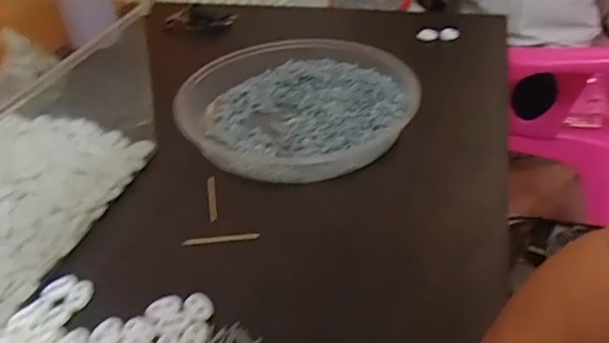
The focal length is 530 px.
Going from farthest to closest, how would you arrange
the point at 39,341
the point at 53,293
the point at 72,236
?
the point at 72,236 > the point at 53,293 > the point at 39,341

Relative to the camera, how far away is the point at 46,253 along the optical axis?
401 millimetres

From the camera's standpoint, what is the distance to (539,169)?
151.4cm

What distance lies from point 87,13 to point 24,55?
0.151 m

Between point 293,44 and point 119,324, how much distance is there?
37.8cm

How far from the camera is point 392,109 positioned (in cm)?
51.7

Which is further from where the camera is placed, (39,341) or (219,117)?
(219,117)

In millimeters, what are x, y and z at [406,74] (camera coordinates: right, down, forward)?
(106, -101, 548)

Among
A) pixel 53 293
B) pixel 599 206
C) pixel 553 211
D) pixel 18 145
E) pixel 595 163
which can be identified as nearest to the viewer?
pixel 53 293

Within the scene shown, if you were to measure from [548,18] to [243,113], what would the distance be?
716 millimetres

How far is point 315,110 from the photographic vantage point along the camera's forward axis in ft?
1.767

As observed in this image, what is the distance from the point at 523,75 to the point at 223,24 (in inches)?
20.03

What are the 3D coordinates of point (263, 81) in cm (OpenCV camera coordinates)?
(-4.6, -10.2, 60.0)

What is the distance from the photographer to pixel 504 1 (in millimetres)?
1030

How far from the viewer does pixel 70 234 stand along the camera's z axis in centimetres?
41.8

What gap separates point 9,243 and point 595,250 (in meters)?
0.404

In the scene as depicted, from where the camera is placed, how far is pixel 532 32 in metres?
1.006

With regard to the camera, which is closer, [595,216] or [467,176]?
[467,176]

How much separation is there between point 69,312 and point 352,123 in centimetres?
29.4

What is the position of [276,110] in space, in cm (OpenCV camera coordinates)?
(-3.0, -6.5, 56.4)

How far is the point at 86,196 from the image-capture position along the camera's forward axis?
0.442 metres

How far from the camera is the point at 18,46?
59.2 centimetres

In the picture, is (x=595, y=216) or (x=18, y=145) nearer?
(x=18, y=145)
